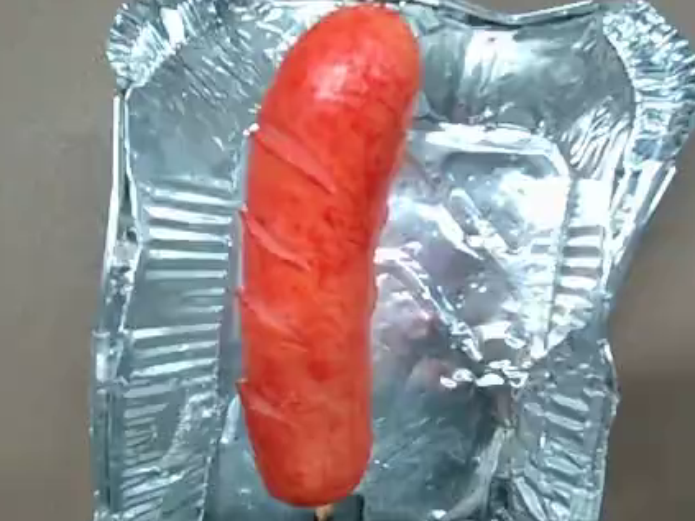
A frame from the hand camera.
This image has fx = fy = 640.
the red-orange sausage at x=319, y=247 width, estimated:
2.3 centimeters.
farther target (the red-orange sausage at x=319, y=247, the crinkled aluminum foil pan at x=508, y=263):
The crinkled aluminum foil pan.
